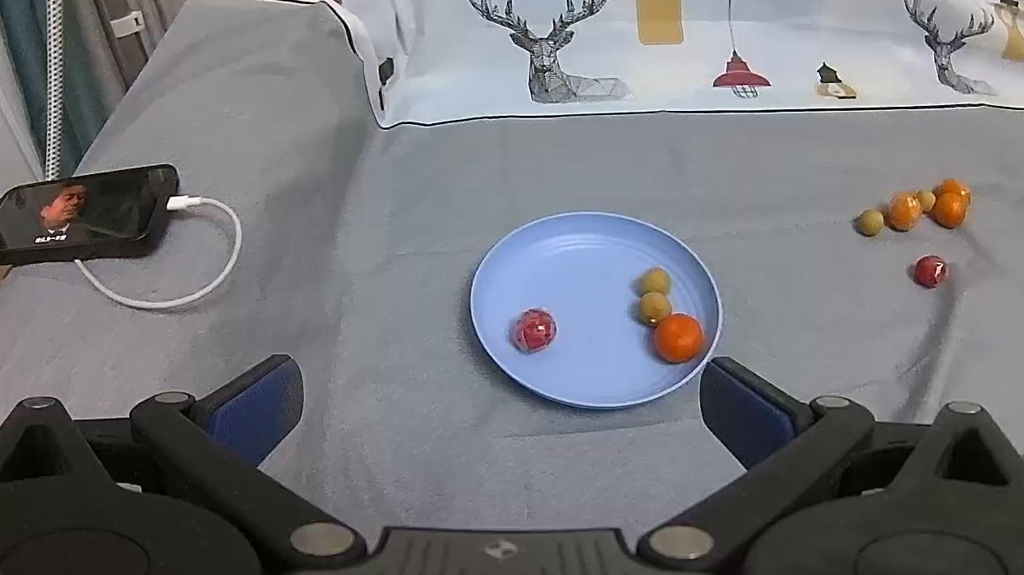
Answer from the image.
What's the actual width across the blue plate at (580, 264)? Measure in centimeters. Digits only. 20.4
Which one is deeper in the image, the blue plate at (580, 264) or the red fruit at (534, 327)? blue plate
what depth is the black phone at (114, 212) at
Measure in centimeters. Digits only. 34.1
